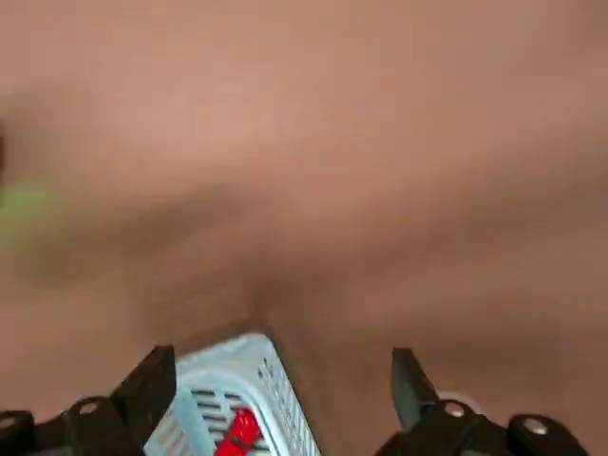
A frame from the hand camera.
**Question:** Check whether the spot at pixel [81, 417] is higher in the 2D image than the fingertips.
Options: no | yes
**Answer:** no

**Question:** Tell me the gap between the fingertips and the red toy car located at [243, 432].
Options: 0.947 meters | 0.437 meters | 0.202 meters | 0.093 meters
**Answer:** 0.437 meters

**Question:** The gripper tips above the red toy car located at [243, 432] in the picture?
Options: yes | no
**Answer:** yes

